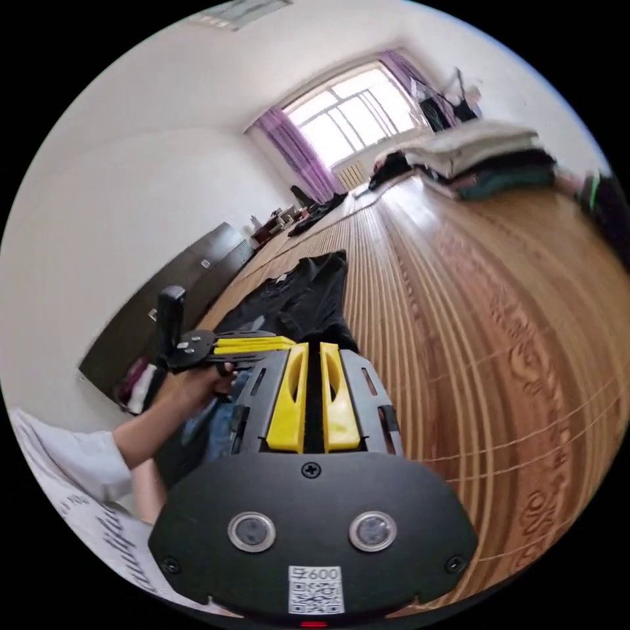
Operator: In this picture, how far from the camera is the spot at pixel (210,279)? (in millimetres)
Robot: That's 1914 mm.
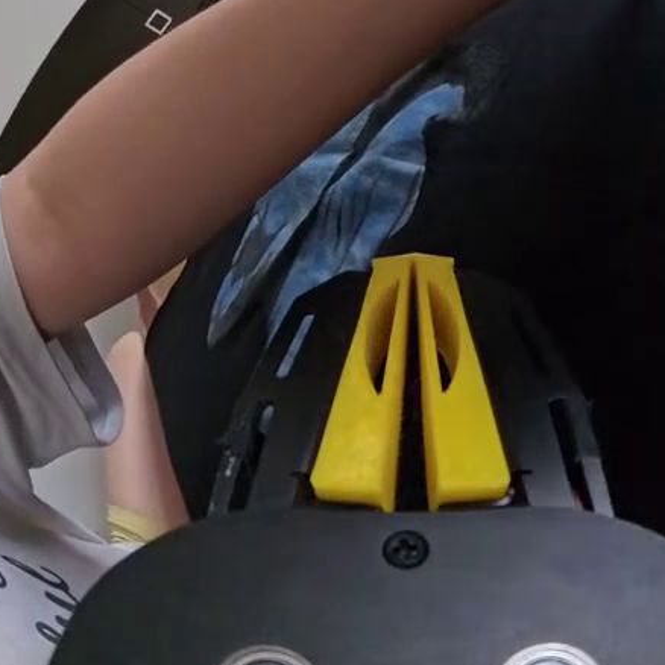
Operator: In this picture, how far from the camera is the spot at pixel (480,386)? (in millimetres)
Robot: That's 75 mm.
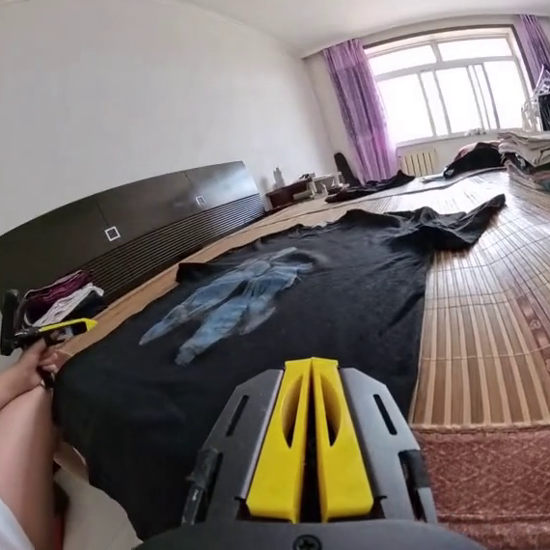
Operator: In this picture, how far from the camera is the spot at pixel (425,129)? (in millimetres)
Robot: That's 3865 mm.
